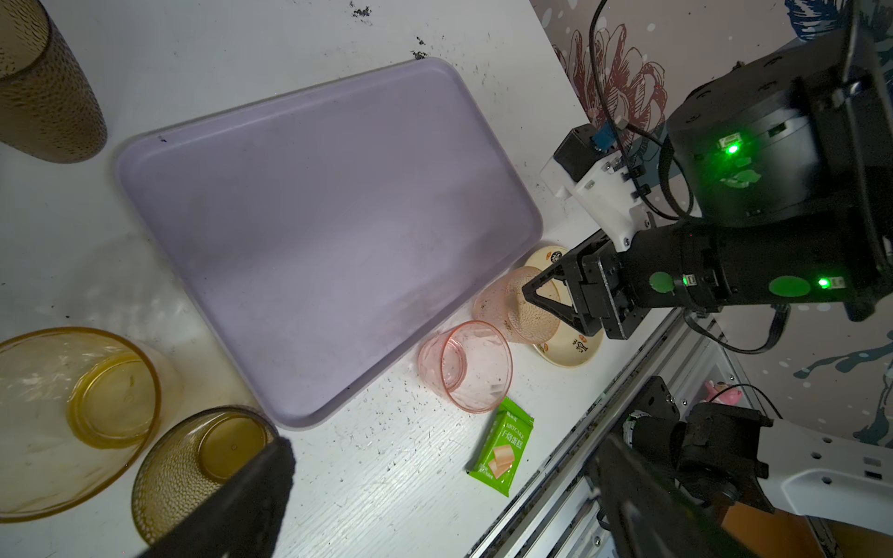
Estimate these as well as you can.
- the lilac tray at [336, 208] lateral side relative to the gripper: left
- remaining stroke from the fingertips to the green snack packet at [513, 425]: 18 cm
- lateral correction for the green snack packet at [513, 425]: right 8 cm
